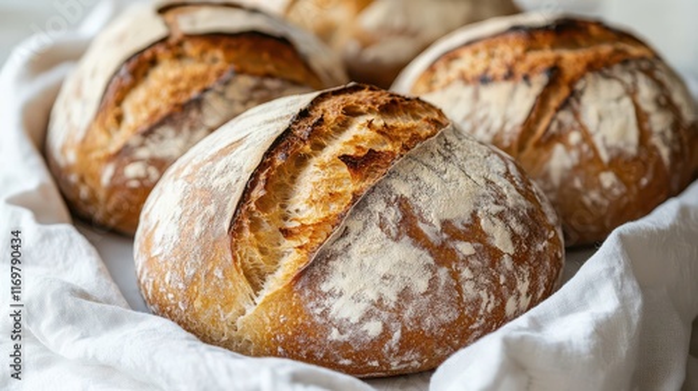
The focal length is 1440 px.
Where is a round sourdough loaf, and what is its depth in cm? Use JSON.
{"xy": [348, 236], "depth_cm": 71.6}
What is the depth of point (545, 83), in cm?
87.6
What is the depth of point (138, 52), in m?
0.909
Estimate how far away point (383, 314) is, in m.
0.710
